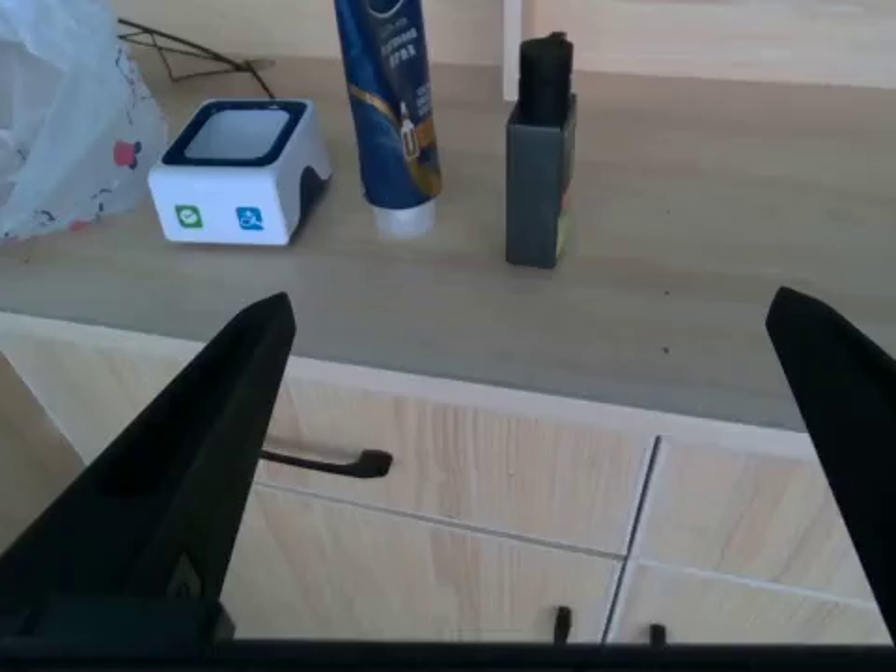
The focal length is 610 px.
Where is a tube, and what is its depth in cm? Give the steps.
Location: (389, 103)
Edges: (351, 108), (431, 99)
Size in pixels = sqrt((431 - 351)^2 + (108 - 99)^2) = 81 px
Physical size: about 5.3 cm
Distance from the camera = focal length * physical size / size in pixels = 610 * 5.3 / 81 = 39.9 cm
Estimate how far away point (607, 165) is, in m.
0.51
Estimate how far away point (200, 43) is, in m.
0.79
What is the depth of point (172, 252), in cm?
44.5
